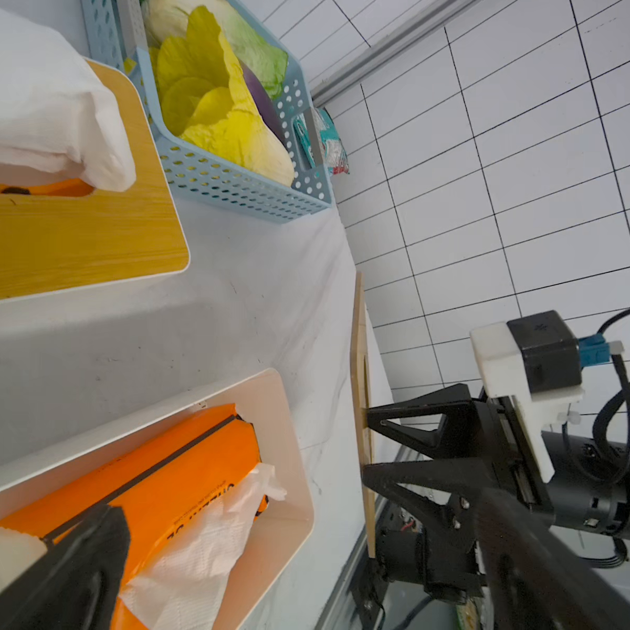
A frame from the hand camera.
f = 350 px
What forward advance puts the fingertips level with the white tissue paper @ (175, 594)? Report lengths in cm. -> About 4.2 cm.
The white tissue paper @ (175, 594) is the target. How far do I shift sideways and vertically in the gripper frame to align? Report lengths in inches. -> Move 2.2 in to the left and 4.6 in down.
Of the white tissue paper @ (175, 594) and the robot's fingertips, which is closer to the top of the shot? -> The robot's fingertips are nearer the top of the shot than the white tissue paper @ (175, 594).
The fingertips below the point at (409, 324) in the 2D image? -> Yes.
